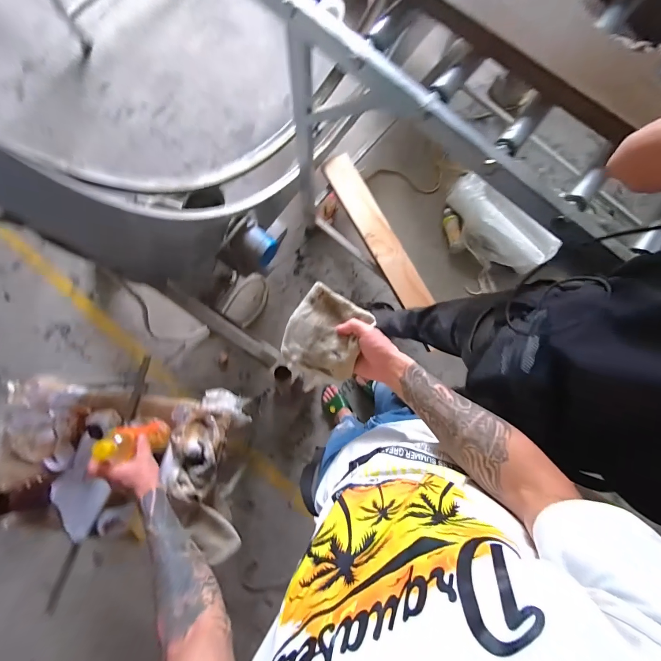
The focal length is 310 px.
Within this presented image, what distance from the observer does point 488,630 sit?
180 millimetres

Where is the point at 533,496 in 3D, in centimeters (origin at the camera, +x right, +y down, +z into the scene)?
(21.5, 17.6, 33.3)

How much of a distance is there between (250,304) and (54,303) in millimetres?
908

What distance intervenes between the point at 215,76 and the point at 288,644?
189.2cm

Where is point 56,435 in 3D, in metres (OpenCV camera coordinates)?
(-0.575, 0.220, 0.661)

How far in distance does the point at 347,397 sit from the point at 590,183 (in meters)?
1.033

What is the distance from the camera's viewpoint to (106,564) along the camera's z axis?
49.66 inches

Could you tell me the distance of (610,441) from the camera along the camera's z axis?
39.6 cm

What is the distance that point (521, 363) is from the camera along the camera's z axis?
45.8 centimetres

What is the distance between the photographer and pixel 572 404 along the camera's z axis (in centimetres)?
41.9

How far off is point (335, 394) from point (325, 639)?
1090mm

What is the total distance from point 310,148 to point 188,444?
2.730 ft

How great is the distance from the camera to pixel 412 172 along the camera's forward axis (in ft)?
4.582

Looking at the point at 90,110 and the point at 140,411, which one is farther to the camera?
the point at 90,110

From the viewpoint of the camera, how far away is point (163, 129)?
1.419 meters

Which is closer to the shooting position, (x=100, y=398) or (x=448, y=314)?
(x=100, y=398)

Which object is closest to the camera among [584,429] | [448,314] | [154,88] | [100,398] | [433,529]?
[433,529]

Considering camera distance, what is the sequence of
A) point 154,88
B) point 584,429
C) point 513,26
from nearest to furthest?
point 584,429 < point 513,26 < point 154,88

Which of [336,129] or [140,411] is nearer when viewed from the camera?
[140,411]

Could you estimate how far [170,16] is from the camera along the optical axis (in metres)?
1.357

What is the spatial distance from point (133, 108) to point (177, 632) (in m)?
1.801

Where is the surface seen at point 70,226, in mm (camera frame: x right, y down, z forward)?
(-484, -194, 586)

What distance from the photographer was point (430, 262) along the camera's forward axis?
1.515 metres
